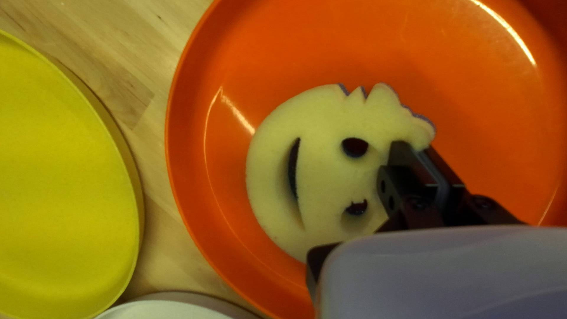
- Can you estimate how far the spot at (x=378, y=182) is from the smiley sponge near (x=307, y=124)?
- Approximately 4.6cm.
- What's the range from the camera to the smiley sponge near (x=307, y=124)?
- Approximately 16.2cm.
- From the camera's point of view, which is nearer: the spot at (x=17, y=151) or the spot at (x=193, y=140)?
- The spot at (x=193, y=140).
- which of the spot at (x=286, y=108) and the spot at (x=241, y=194) does the camera see from farther away
- The spot at (x=241, y=194).
- What's the camera's distance to the spot at (x=45, y=96)?
- Approximately 23.3cm.
- Looking at this photo, what's the depth of the spot at (x=378, y=182)?
- Approximately 15.2cm.
- From where this photo was taken, how far away is the spot at (x=418, y=252)?
- Approximately 7.3cm.
